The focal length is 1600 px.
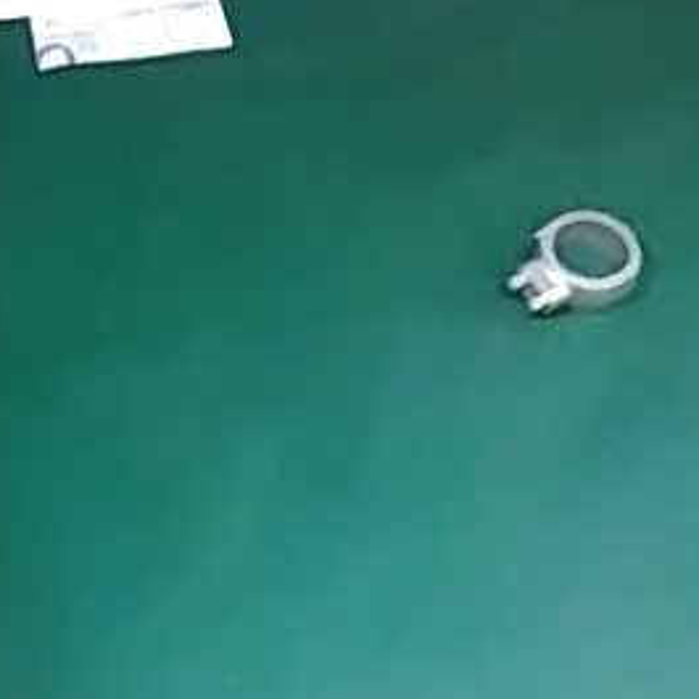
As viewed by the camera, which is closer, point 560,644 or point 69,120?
point 560,644

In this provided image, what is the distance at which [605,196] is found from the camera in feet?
1.383

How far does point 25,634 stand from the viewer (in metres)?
0.341

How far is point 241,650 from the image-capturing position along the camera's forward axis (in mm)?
344

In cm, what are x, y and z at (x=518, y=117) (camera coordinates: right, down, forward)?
(4.6, -6.4, 43.5)

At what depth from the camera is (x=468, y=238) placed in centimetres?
40.7

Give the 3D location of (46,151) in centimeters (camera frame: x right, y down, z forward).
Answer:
(-8.0, -5.2, 42.3)

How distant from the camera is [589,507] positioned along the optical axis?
1.211 ft

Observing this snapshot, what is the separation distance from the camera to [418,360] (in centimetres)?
38.9

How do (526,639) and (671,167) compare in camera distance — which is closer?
(526,639)

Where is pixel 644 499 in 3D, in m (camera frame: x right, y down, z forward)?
(0.068, 0.035, 0.372)

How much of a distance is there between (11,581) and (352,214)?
125 mm

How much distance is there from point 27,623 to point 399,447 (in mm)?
92

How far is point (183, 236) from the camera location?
0.406m

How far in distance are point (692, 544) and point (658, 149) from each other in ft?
0.396

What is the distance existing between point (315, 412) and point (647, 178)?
0.385ft

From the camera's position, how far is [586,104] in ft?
1.448

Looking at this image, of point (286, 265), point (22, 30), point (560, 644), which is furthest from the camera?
point (22, 30)

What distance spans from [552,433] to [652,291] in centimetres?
5.3

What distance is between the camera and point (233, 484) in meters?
0.369

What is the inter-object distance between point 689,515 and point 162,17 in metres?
0.204

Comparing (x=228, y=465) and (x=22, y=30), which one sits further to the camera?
(x=22, y=30)

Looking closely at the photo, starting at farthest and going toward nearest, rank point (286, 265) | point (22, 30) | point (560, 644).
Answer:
point (22, 30) → point (286, 265) → point (560, 644)
